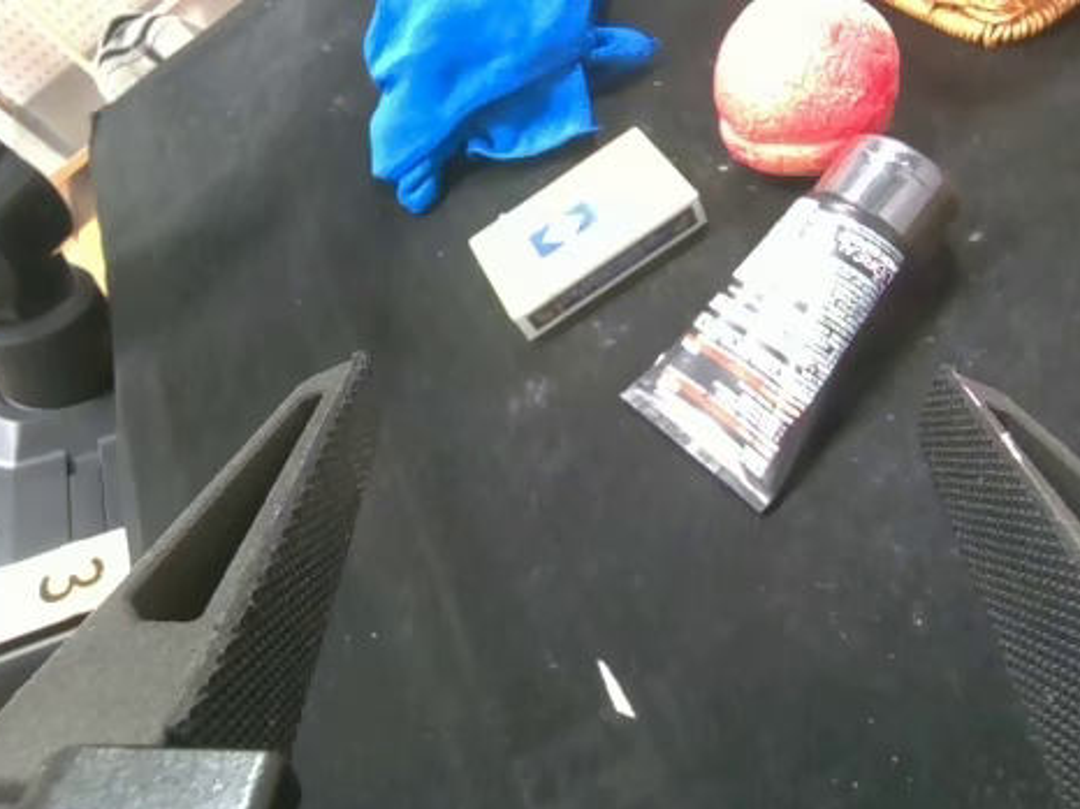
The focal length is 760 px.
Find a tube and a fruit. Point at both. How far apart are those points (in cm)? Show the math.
Tube: at (796, 314), depth ≈ 26.0 cm
Fruit: at (807, 82), depth ≈ 27.7 cm
Gap across the image ≈ 8.9 cm
Depth gap = 27.7 - 26.0 = 1.7 cm
Total distance = √(gap across the image² + depth gap²) = √(8.9² + 1.7²) = 9.1 cm
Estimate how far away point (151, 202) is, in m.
0.548
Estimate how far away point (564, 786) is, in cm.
24.6
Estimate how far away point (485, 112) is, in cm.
39.4
